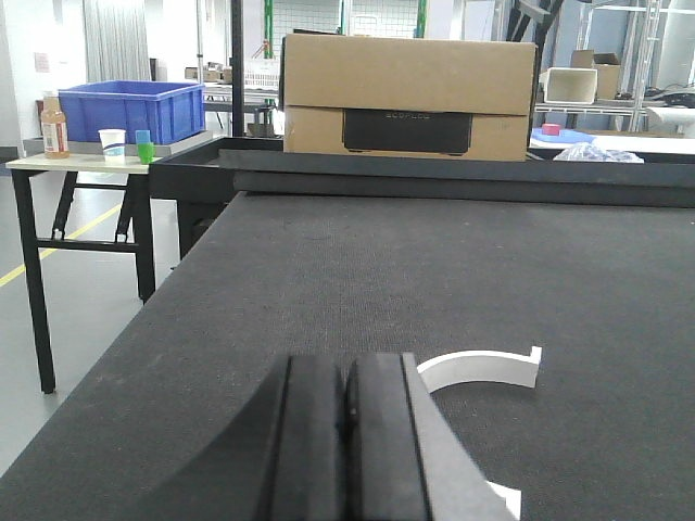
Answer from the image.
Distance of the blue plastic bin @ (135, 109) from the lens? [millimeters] roughly 1523 mm
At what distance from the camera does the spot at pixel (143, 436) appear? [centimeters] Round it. roughly 35 cm
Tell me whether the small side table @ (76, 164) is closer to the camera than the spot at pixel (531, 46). no
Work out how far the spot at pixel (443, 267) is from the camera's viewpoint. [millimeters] roughly 654 mm
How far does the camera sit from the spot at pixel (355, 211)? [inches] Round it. roughly 36 in
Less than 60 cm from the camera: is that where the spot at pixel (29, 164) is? no
